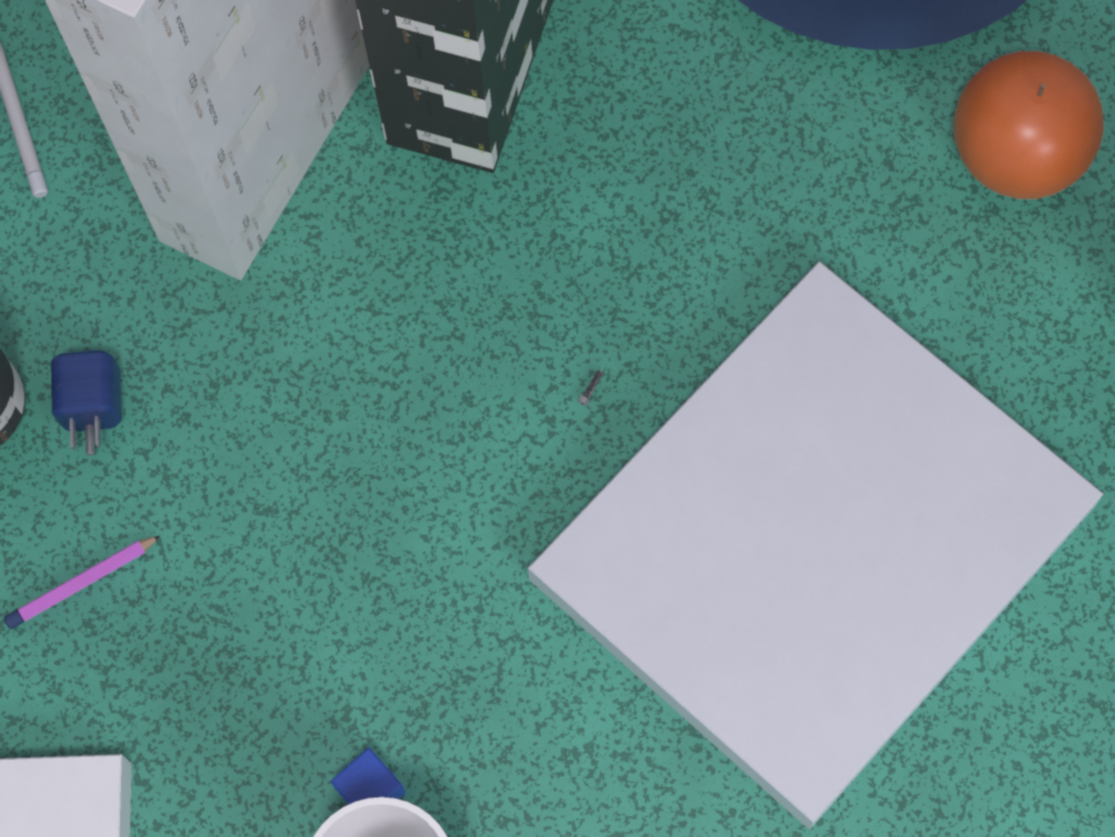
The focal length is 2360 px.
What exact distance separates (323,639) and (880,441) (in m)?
0.296

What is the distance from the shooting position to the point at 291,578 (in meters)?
1.191

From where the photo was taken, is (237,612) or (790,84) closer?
(237,612)

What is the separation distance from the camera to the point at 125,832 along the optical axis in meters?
1.142

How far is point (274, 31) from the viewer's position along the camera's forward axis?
1.124 m

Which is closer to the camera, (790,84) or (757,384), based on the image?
(757,384)

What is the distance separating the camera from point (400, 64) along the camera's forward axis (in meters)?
1.166

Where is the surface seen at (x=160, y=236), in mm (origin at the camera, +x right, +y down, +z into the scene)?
(-209, -96, 1242)

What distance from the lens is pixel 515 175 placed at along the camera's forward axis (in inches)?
49.56

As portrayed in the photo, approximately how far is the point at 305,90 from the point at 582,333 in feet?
0.620

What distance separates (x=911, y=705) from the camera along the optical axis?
1138 mm

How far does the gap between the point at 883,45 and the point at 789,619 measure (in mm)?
322

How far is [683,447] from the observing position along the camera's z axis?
118.2 centimetres

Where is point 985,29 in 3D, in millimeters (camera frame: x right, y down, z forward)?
(232, -211, 1279)

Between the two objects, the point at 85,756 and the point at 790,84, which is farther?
the point at 790,84

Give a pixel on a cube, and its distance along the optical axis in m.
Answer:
[367, 779], 1.133 m

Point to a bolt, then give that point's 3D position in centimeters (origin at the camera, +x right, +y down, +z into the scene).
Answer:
(590, 389), at (1.7, -1.5, 121.4)

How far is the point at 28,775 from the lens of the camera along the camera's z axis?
1136mm

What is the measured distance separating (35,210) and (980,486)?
517 millimetres
